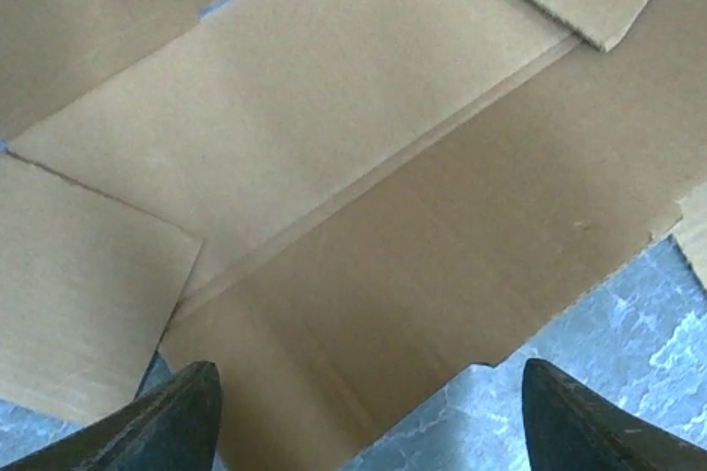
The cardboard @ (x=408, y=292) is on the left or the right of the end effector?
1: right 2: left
1
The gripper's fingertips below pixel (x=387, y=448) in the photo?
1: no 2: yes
1
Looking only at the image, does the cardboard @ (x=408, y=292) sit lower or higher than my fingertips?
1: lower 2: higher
2
